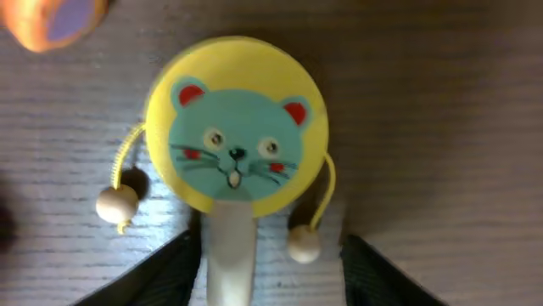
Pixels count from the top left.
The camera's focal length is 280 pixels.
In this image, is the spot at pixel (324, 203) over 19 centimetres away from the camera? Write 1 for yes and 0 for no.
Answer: 0
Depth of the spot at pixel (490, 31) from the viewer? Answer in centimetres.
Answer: ~8.1 centimetres
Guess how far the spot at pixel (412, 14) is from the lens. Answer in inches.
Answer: ~3.1 inches
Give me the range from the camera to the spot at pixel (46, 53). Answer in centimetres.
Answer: ~7.9 centimetres
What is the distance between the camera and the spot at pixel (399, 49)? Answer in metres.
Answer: ~0.081 metres
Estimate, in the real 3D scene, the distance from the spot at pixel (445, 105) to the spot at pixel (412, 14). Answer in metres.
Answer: ~0.030 metres
